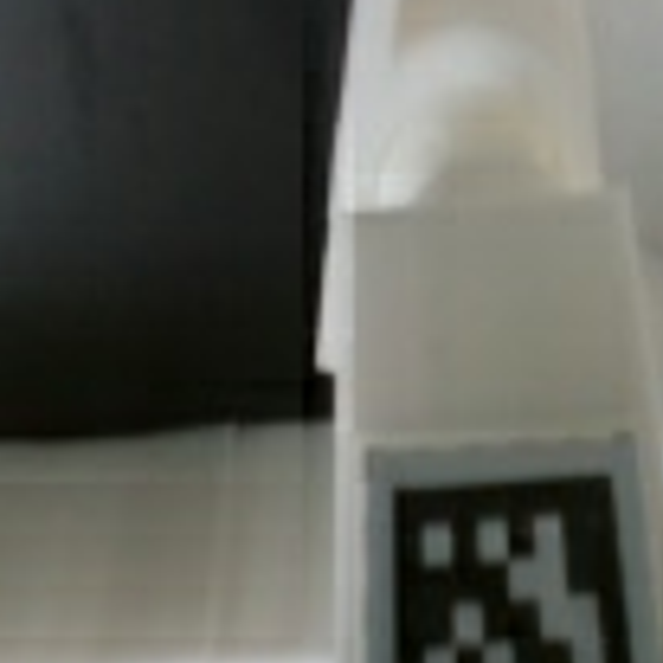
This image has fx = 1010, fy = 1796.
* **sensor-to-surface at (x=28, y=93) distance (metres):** 0.161
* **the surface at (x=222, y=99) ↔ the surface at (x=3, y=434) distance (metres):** 0.059
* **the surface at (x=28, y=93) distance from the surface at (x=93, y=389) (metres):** 0.033
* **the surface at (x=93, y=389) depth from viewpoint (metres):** 0.182
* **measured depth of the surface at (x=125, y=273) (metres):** 0.172
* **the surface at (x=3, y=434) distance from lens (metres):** 0.188
